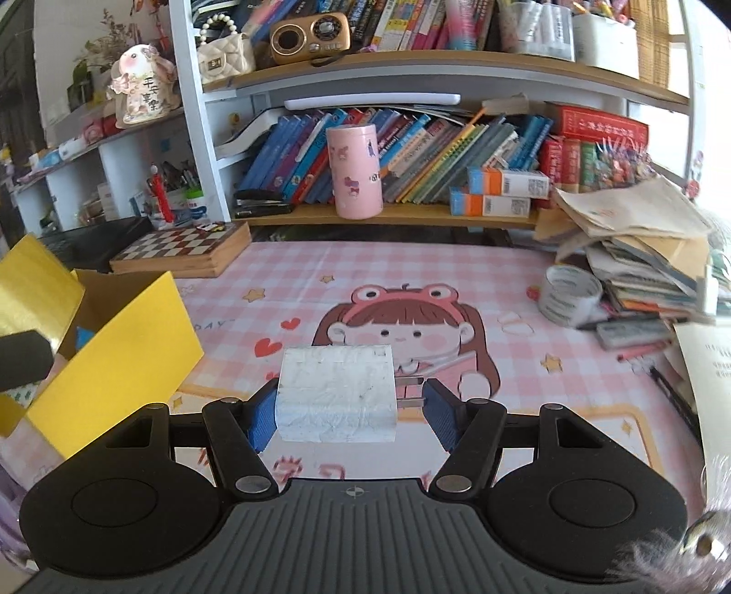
1. One statement says the chessboard box @ [182, 248] is right of the image centre; another says it is left. Which should be rejected, the first or the second?
The first
2. Is `depth(the white plug charger) - depth(the pink cup)` positive or negative?
Negative
3. Rotate the picture 90 degrees anticlockwise: which edge, bottom or top, is the yellow box @ [123, 338] now closer to?
Bottom
